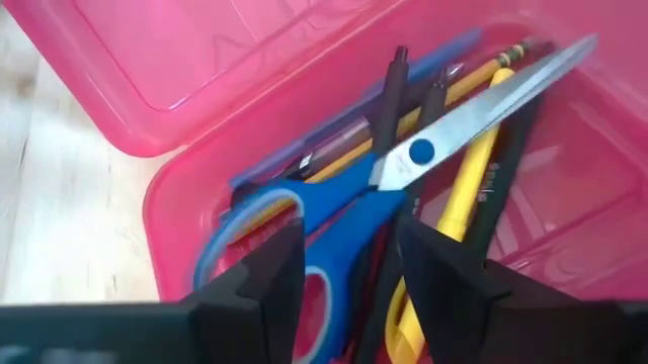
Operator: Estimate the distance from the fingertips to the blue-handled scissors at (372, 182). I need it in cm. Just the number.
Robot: 2.7
